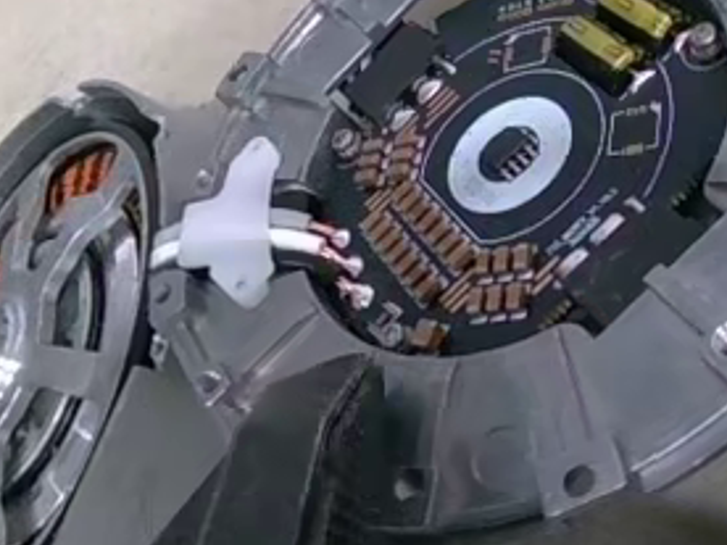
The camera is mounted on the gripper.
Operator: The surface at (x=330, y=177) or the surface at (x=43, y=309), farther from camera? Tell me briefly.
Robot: I'd go with the surface at (x=43, y=309).
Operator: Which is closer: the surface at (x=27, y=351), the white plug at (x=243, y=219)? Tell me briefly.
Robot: I'd say the white plug at (x=243, y=219).
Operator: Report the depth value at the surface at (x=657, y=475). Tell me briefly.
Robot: Estimated at 8.0 cm.
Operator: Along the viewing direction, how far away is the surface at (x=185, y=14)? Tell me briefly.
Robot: It's 22.8 cm away.
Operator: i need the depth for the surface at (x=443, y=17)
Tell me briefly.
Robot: Maybe 12.6 cm.
